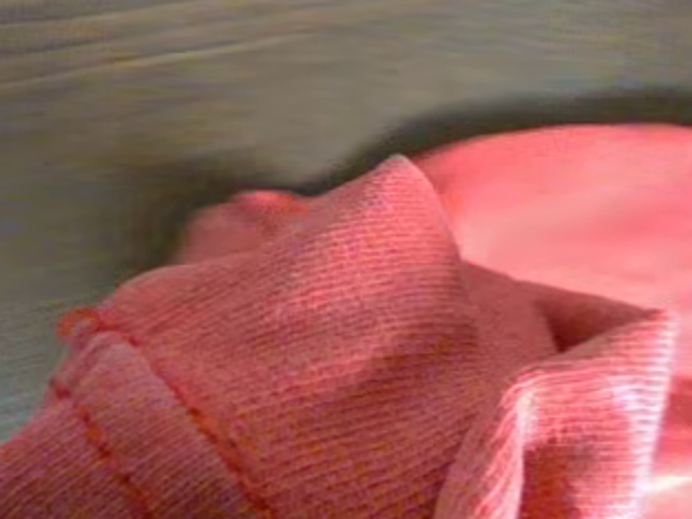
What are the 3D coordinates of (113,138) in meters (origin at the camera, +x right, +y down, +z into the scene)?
(-0.059, -0.031, 0.191)

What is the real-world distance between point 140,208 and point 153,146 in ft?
0.054

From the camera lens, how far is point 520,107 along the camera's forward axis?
0.687 ft

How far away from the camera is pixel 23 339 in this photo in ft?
0.625

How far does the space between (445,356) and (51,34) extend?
0.143 metres

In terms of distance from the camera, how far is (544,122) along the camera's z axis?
0.693ft

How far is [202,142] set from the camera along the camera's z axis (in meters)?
0.194

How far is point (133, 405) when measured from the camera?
8.8cm

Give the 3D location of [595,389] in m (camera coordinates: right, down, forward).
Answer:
(0.031, 0.016, 0.085)

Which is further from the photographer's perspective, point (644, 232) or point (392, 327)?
point (644, 232)

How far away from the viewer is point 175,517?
84mm

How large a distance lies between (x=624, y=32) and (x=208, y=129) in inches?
4.92

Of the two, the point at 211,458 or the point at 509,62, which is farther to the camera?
the point at 509,62

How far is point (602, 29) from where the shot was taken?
0.212 metres

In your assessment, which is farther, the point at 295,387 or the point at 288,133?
the point at 288,133

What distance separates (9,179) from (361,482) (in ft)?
0.467

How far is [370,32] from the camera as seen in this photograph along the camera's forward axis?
0.655ft

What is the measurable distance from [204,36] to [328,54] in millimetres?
32

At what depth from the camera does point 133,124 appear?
0.191 metres

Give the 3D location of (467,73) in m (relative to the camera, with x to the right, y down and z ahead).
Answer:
(0.035, -0.052, 0.206)

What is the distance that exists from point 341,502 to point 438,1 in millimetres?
159
